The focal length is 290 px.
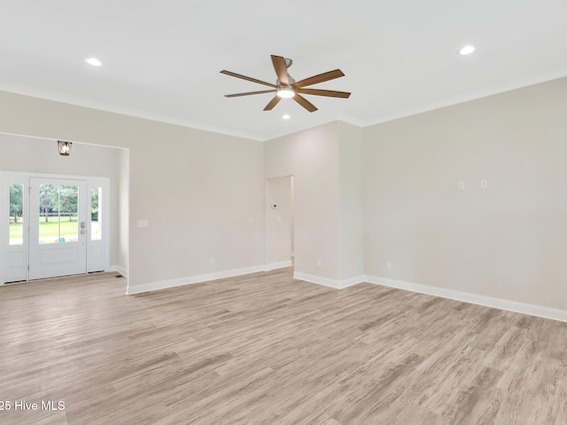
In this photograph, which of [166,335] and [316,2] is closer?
[316,2]

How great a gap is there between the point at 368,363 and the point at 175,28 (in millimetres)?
3528

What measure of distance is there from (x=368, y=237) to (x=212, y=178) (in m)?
3.30

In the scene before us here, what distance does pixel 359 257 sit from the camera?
555 cm

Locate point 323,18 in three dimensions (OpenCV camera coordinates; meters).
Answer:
(0.36, -1.70, 2.57)

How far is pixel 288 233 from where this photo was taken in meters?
7.31

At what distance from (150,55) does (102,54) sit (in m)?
0.50

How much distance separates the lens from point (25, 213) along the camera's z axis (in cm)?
597

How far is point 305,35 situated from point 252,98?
1.73 m

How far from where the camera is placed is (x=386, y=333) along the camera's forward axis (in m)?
3.23

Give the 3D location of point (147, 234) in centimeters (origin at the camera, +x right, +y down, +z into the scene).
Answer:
(-235, 39, 518)

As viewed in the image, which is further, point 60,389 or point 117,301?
point 117,301

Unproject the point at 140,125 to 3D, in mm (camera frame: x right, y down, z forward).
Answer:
(-2432, -1487, 5104)

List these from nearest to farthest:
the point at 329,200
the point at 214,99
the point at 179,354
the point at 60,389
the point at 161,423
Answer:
the point at 161,423 < the point at 60,389 < the point at 179,354 < the point at 214,99 < the point at 329,200

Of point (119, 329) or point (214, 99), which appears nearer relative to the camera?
point (119, 329)

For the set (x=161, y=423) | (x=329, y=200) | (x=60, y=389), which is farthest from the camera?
(x=329, y=200)

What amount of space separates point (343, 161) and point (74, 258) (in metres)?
6.06

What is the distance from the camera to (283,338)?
10.4 feet

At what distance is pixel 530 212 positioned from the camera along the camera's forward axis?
3.69 m

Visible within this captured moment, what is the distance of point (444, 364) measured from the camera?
8.40ft

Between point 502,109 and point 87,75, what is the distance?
5.42 m

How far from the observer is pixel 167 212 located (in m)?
5.40

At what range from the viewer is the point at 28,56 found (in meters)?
3.29
